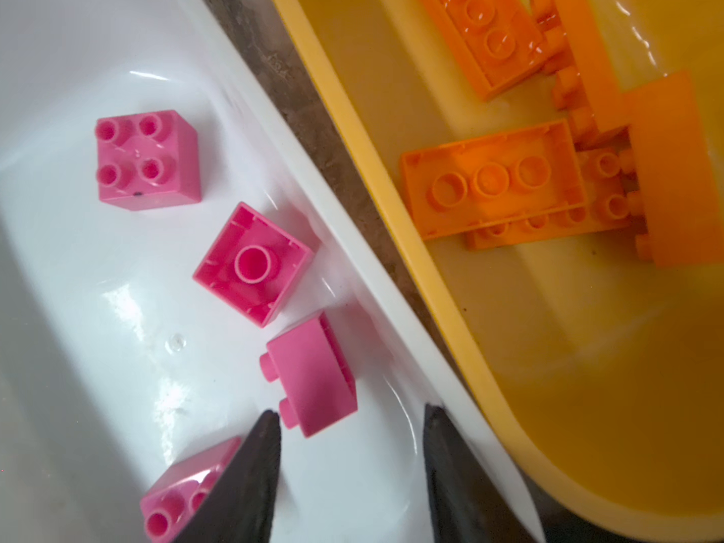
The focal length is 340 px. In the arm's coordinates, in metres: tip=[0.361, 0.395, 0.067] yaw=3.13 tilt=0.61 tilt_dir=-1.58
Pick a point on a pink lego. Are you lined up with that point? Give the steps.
Pink lego: at (172, 499)
Spot straight below the gripper: (345, 407)
Error right in the picture ≈ -0.062 m
Error up in the picture ≈ -0.033 m
Picture right, in the arm's axes = (cos(yaw), sin(yaw)) = (cos(3.13), sin(3.13)) = (-1.000, 0.012)
Picture up, in the arm's axes = (-sin(yaw), cos(yaw)) = (-0.012, -1.000)
Move = error right * picture right + error up * picture up = -0.062 * (-1.000, 0.012) + (-0.033) * (-0.012, -1.000) = (0.062, 0.032) m
Target = tip + move = (0.361, 0.395) + (0.062, 0.032) = (0.423, 0.427) m
Distance to move = sqrt(0.062^2 + 0.032^2) = 0.070 m
Lined up (within 0.02 m)? 0.070 >= 0.02, so no
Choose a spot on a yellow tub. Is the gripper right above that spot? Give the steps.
Yellow tub: at (657, 348)
Spot straight below the gripper: (345, 407)
Error right in the picture ≈ 0.119 m
Error up in the picture ≈ 0.013 m
Picture right, in the arm's axes = (cos(yaw), sin(yaw)) = (cos(3.13), sin(3.13)) = (-1.000, 0.012)
Picture up, in the arm's axes = (-sin(yaw), cos(yaw)) = (-0.012, -1.000)
Move = error right * picture right + error up * picture up = 0.119 * (-1.000, 0.012) + 0.013 * (-0.012, -1.000) = (-0.119, -0.012) m
Target = tip + move = (0.361, 0.395) + (-0.119, -0.012) = (0.242, 0.383) m
Distance to move = sqrt((-0.119)^2 + (-0.012)^2) = 0.120 m
Lined up (within 0.02 m)? 0.120 >= 0.02, so no
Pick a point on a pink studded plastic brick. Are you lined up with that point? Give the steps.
Pink studded plastic brick: at (149, 175)
Spot straight below the gripper: (345, 407)
Error right in the picture ≈ -0.076 m
Error up in the picture ≈ 0.077 m
Picture right, in the arm's axes = (cos(yaw), sin(yaw)) = (cos(3.13), sin(3.13)) = (-1.000, 0.012)
Picture up, in the arm's axes = (-sin(yaw), cos(yaw)) = (-0.012, -1.000)
Move = error right * picture right + error up * picture up = -0.076 * (-1.000, 0.012) + 0.077 * (-0.012, -1.000) = (0.075, -0.078) m
Target = tip + move = (0.361, 0.395) + (0.075, -0.078) = (0.436, 0.317) m
Distance to move = sqrt(0.075^2 + (-0.078)^2) = 0.108 m
Lined up (within 0.02 m)? 0.108 >= 0.02, so no
